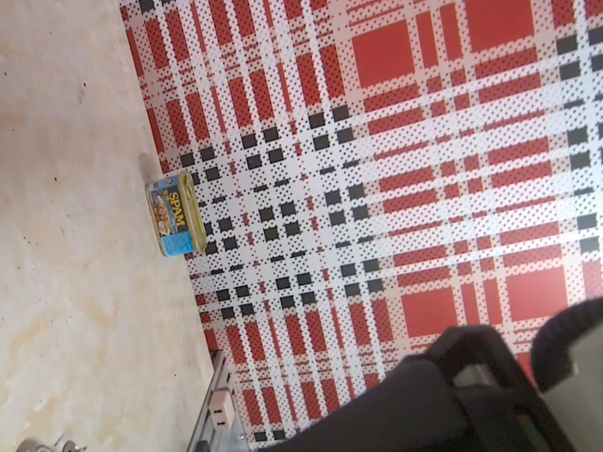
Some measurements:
[request] Tell me how far into the scene the surface at (425,233) sits, measured from the camera.
Options: 1.030 meters | 0.729 meters | 0.516 meters | 1.456 meters
[reply] 0.729 meters
[request] Which sits further from the lens, the surface at (485,412) or the surface at (288,282)?
Options: the surface at (288,282) | the surface at (485,412)
[reply] the surface at (288,282)
[request] Of the two, the surface at (482,373) and the surface at (213,332), which is closest to the camera?
Options: the surface at (482,373) | the surface at (213,332)
[reply] the surface at (482,373)
[request] Which is nearest the camera out of the surface at (45,13) and the surface at (115,9)?
Options: the surface at (45,13) | the surface at (115,9)
[reply] the surface at (45,13)
[request] Not the pixel distance, the real one: how far is the surface at (485,412) from the surface at (288,282)?
Options: 0.611 meters | 2.329 meters | 0.955 meters | 1.491 meters
[reply] 0.611 meters
[request] How far is it from the surface at (213,332) over to the surface at (425,233)?
Options: 0.173 meters | 0.360 meters
[reply] 0.360 meters
[request] Kindly provide the distance between the surface at (482,373) and the surface at (45,13).
Options: 0.896 meters | 0.430 meters
[reply] 0.430 meters
